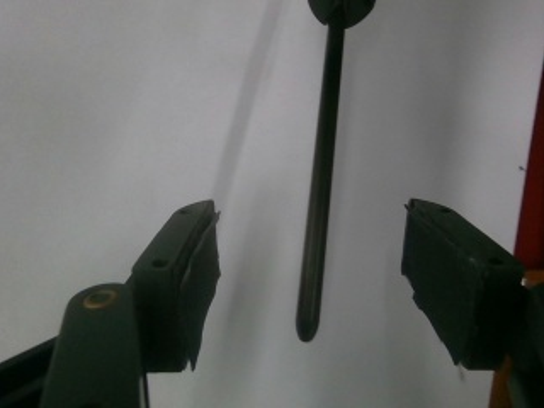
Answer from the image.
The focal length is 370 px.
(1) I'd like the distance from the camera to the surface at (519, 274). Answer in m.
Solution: The surface at (519, 274) appears at a camera distance of 0.067 m.
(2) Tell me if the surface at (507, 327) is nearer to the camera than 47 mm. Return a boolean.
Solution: false
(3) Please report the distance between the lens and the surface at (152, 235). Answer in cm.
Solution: The depth of the surface at (152, 235) is 14.9 cm.
